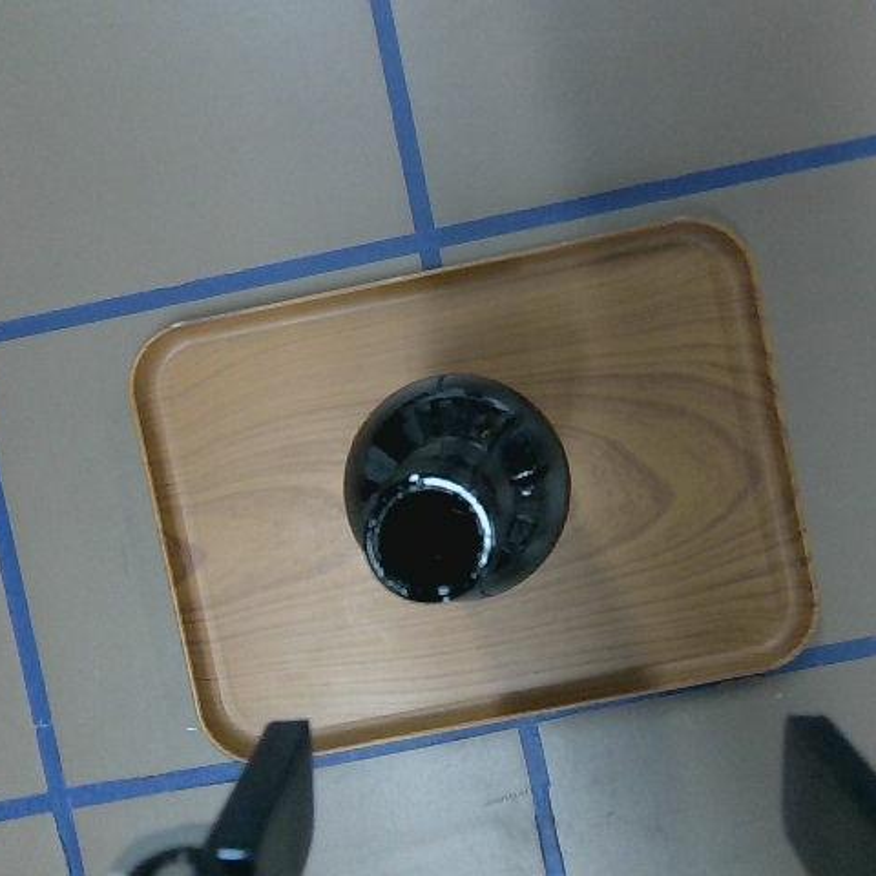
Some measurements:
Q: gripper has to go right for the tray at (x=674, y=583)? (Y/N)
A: Y
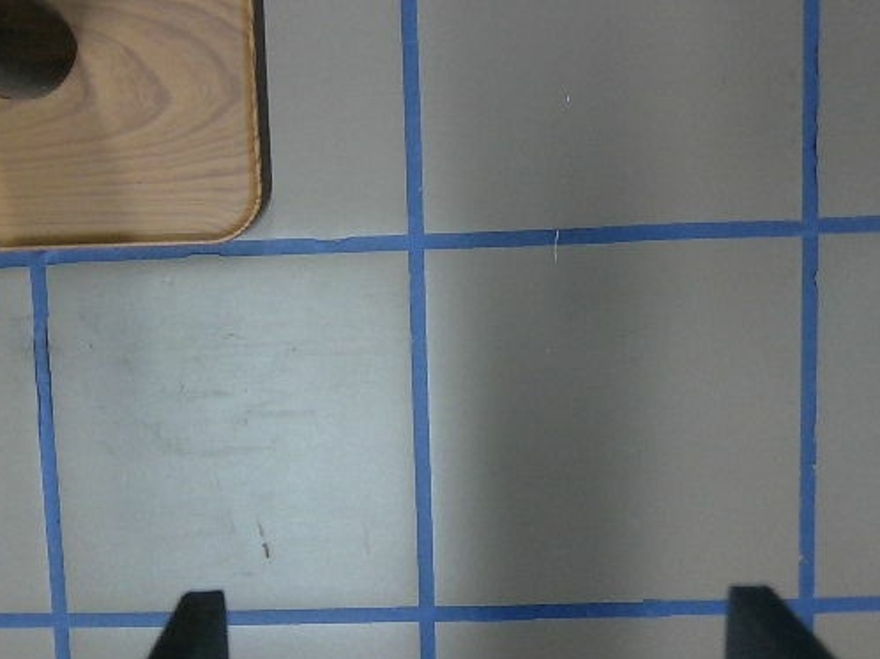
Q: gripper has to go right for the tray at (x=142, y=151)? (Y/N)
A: N
